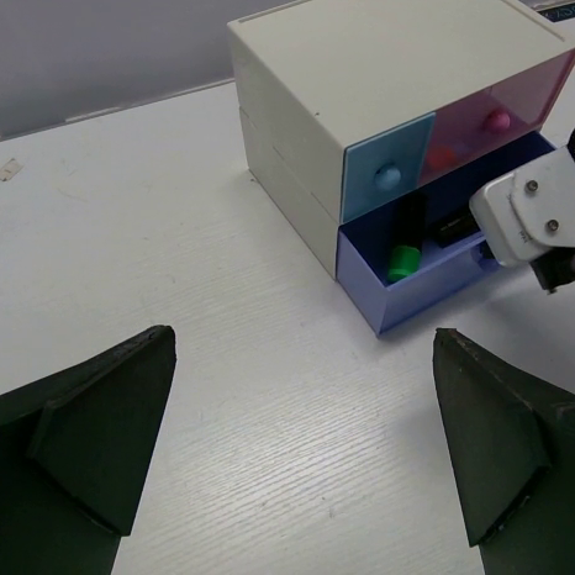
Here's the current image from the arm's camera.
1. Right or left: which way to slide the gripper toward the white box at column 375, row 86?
Right.
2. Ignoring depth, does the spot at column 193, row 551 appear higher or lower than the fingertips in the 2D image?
Lower.
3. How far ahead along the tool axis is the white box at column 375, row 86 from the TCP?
246 millimetres.
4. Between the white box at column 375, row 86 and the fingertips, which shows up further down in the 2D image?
The fingertips.
